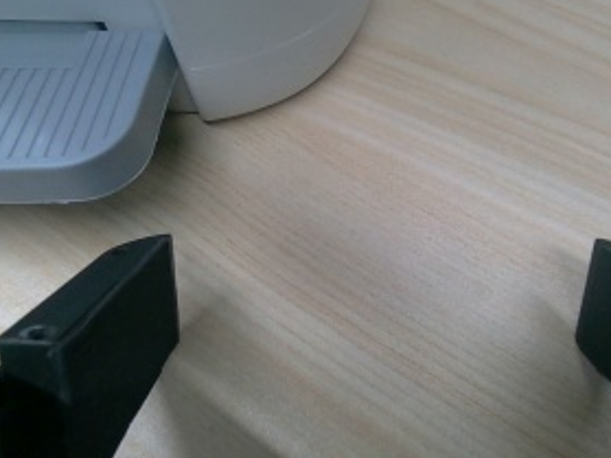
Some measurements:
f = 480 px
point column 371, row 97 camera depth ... 131 mm.
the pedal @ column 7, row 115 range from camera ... 93 mm.
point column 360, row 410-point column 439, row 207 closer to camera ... Point column 360, row 410.
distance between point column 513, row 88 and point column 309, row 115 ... 58 mm.
